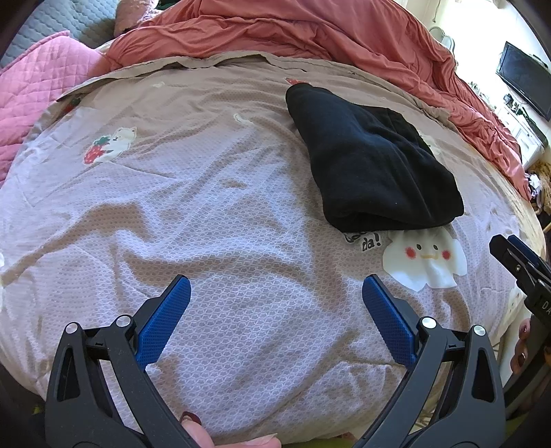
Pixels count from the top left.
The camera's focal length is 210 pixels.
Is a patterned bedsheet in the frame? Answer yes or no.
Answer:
yes
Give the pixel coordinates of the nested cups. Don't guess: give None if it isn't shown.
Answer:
None
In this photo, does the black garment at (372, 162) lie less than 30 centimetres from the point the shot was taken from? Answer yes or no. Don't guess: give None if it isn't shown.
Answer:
yes
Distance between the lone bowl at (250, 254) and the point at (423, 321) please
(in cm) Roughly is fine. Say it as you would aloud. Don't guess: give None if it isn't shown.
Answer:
None
